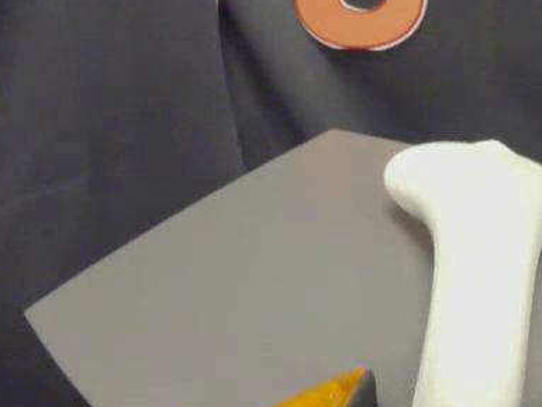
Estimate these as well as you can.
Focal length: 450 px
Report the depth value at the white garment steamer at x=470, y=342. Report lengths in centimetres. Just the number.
13.6
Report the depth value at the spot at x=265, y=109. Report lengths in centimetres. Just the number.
83.5
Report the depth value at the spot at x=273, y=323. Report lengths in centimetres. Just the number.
21.0
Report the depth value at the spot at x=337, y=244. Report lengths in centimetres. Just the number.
25.7
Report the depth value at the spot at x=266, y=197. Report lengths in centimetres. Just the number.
32.8
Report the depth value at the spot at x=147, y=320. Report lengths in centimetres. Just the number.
23.0
